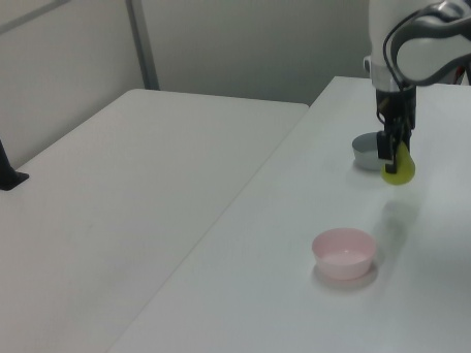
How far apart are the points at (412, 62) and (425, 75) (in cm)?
3.0
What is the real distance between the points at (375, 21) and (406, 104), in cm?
16.6
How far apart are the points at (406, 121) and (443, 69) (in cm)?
23.9
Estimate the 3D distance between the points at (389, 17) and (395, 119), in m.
0.196
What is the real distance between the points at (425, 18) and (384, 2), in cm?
8.7
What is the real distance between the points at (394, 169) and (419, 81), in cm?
26.2
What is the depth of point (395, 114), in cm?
116.7
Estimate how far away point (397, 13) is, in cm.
104.6
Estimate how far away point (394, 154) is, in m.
1.212
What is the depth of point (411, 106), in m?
1.168
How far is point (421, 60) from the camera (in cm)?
97.3
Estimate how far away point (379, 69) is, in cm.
111.9
